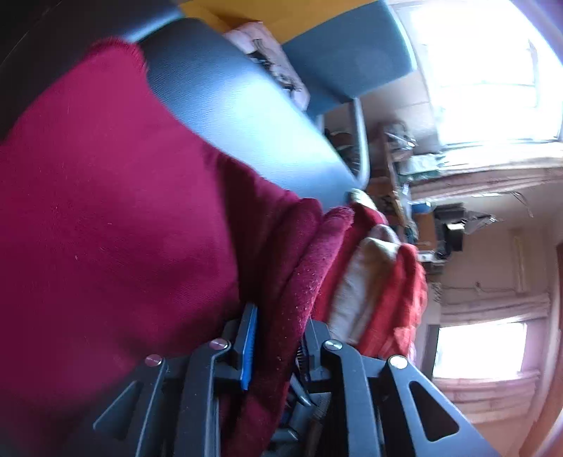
**Which one is more distant from the lens: the surface at column 332, row 132 or the surface at column 234, row 235?**
The surface at column 332, row 132

**Give me the range from the camera to the surface at column 447, row 143. Give it in centimetres.**
107.5 centimetres

**distance from camera to the surface at column 292, row 155 (centimetres)?**
29.3 centimetres

**Give me the direct distance from the surface at column 172, row 271 to the surface at column 447, row 143. Give it in centimetres.**
179.2 centimetres

**From this vantage point, how far off is the surface at column 434, row 129 (centimetres)?**
100.5 centimetres

**Compute the depth of the surface at column 156, row 138 in camera coordinates. Give it in centimetres.**
11.2 centimetres

